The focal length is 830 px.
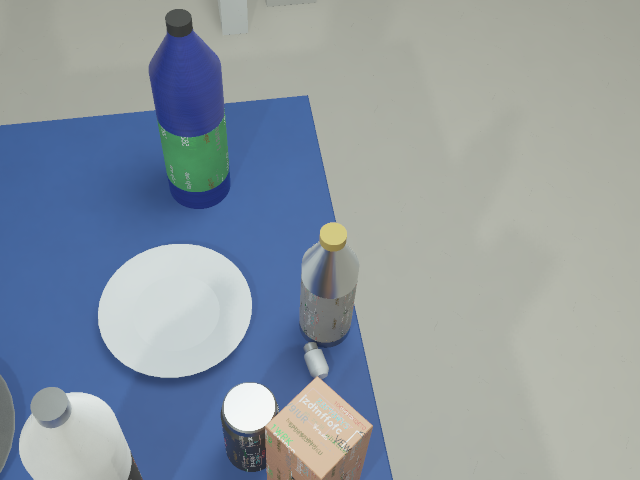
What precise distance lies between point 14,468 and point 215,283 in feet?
1.08

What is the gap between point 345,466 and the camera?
2.685 feet

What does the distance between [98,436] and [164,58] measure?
17.94 inches

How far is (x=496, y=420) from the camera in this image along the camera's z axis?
1.76m

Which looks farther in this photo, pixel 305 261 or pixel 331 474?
pixel 305 261

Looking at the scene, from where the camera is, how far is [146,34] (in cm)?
236.4

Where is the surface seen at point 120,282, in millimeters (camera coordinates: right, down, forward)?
(-262, 56, 1093)

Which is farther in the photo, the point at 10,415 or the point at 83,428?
the point at 10,415

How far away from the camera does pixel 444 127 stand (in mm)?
2214

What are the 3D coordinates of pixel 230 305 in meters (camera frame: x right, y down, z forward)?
(-0.117, 0.085, 1.085)

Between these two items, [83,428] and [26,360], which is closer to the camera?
[83,428]

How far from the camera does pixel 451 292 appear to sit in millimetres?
1932

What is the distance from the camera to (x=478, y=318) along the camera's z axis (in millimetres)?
1897

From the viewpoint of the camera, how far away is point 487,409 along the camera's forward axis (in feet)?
5.82

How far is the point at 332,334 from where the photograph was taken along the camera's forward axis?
103.9cm

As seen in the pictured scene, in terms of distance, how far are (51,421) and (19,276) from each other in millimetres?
476

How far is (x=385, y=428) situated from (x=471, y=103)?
96.8 centimetres
